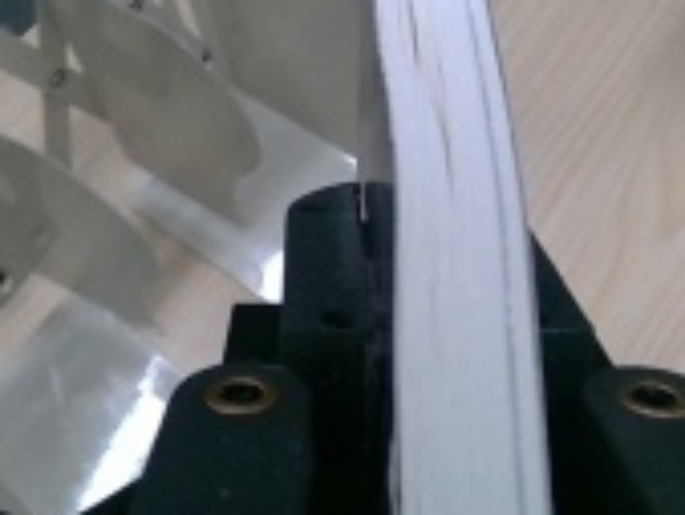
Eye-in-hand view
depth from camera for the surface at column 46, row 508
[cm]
About 37.0 centimetres.
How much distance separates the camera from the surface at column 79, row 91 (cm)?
About 37.9 centimetres.
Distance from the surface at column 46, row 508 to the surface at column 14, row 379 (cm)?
About 6.4 centimetres.
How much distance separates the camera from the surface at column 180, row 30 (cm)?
About 41.2 centimetres.
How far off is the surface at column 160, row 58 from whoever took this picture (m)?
About 0.314 metres.
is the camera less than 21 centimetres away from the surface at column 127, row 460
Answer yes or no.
No.
